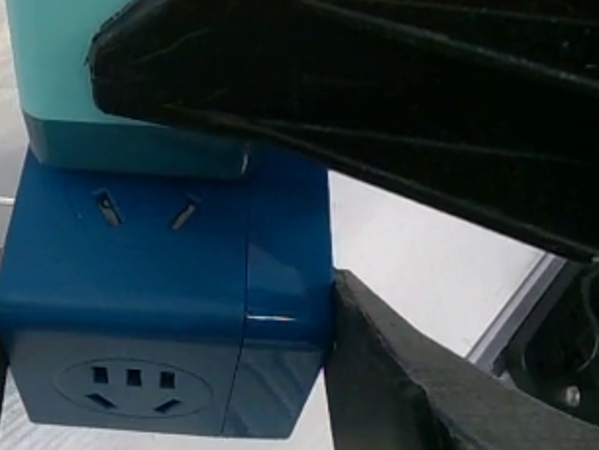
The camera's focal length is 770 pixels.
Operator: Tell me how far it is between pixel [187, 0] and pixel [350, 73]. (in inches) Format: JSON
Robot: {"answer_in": 0.9}
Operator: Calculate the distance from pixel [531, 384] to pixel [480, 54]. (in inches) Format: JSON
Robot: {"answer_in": 12.1}
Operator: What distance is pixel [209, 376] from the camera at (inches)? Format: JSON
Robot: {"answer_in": 5.5}
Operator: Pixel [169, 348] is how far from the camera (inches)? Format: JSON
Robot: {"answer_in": 5.1}
